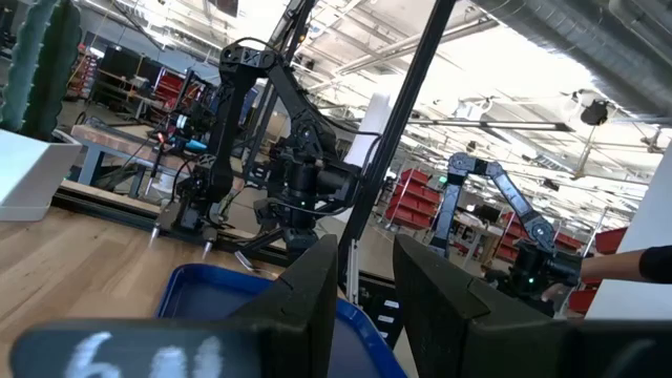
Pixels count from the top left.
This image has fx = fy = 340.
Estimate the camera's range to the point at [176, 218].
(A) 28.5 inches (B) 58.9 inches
A
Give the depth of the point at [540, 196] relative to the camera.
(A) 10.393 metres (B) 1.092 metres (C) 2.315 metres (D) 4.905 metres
D
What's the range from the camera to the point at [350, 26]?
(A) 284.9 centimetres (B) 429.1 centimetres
B
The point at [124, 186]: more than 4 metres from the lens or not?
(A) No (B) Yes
A
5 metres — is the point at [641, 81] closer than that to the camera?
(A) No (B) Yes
B
